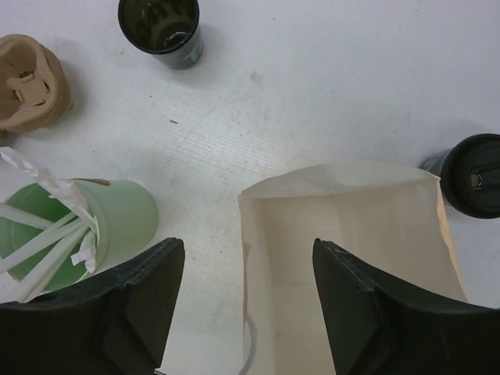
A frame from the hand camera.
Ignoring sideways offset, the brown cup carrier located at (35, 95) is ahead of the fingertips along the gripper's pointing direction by 10.9 inches.
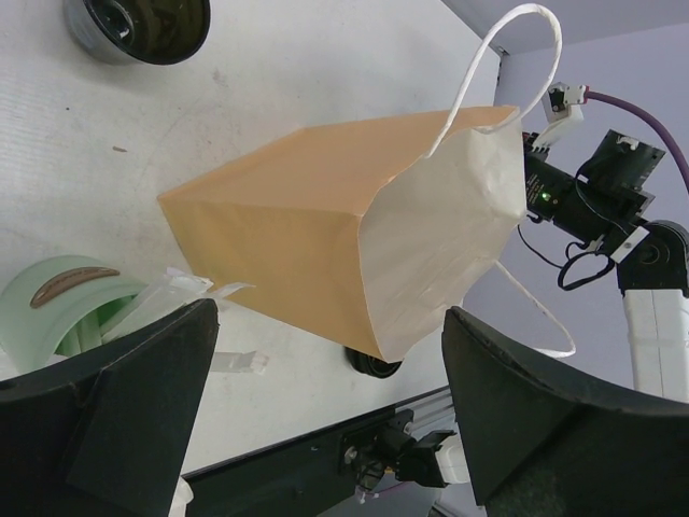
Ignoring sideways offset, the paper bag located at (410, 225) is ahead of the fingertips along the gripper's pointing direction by 9.2 inches.
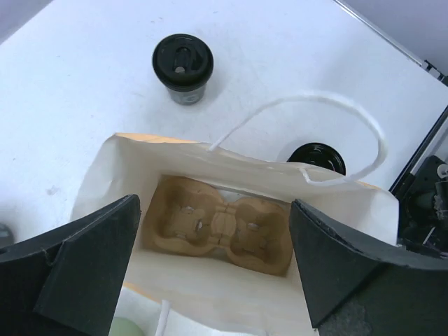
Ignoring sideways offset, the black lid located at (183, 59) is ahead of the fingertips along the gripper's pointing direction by 11.4 inches.
